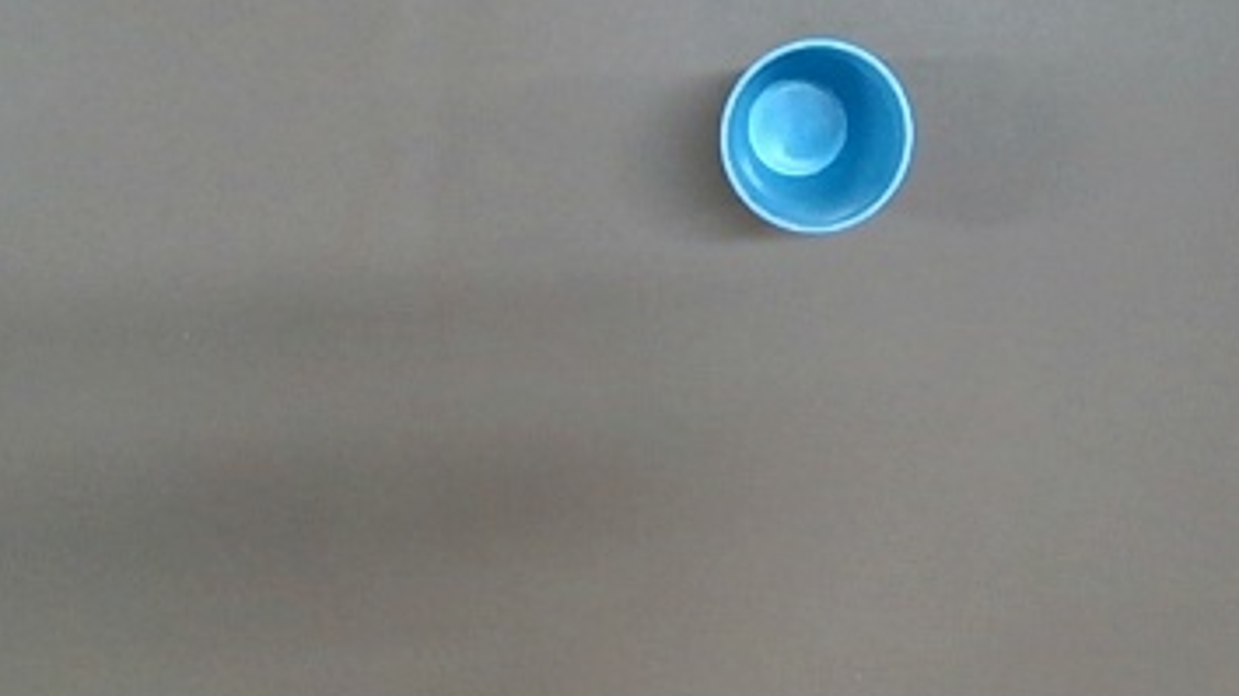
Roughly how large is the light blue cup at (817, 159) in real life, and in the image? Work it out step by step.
Physical size ~ 8.7 cm
Edges: (817, 40), (817, 232)
Size in the image = 232 - 40 = 192 px
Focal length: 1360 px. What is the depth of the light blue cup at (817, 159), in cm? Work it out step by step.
Depth = focal length * physical size / size in the image = 1360 * 8.7 / 192 = 61.6 cm
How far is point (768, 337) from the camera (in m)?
0.679
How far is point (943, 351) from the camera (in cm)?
67.7
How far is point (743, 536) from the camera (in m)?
0.695
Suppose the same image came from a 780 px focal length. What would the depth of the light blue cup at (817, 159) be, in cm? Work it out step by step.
Depth = focal length * physical size / size in the image = 780 * 8.7 / 192 = 35.3 cm
